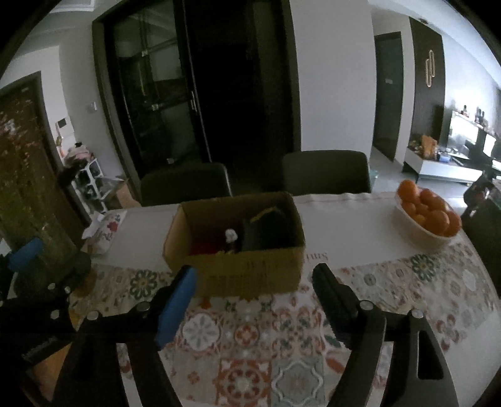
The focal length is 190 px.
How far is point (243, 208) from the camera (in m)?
0.410
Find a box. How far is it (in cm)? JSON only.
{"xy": [247, 274], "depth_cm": 32.1}
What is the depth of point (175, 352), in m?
0.288
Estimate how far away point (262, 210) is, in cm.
41.4
